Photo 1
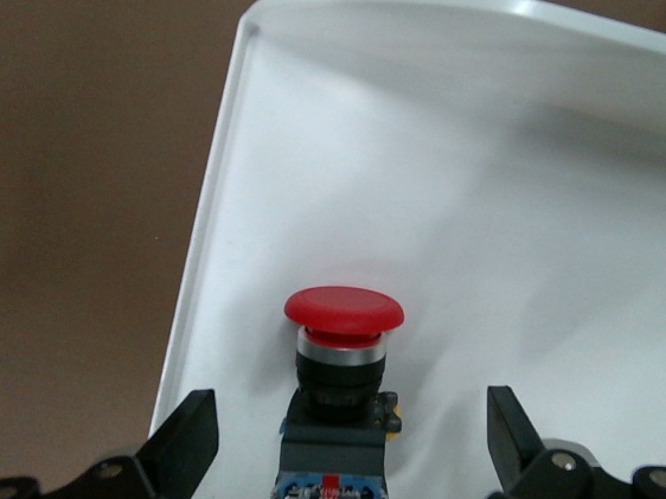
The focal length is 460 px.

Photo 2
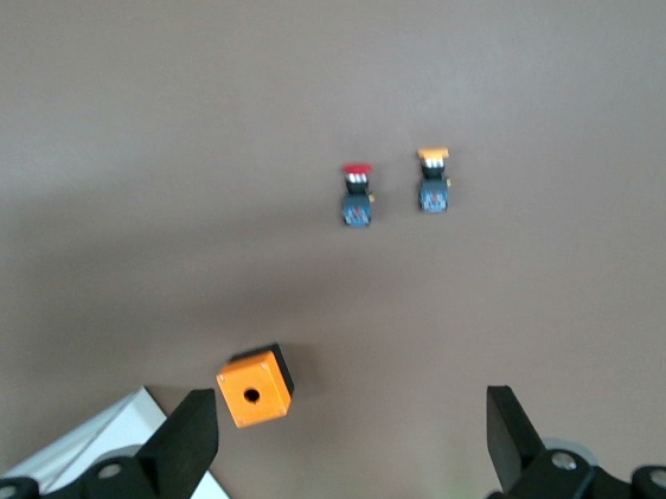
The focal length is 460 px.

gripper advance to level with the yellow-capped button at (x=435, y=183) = 428 millimetres
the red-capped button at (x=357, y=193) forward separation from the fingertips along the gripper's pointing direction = 444 millimetres
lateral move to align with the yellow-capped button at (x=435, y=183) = right by 83 millimetres
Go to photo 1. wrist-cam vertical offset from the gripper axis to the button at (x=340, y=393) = up by 11 millimetres
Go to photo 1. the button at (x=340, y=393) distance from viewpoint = 142 millimetres
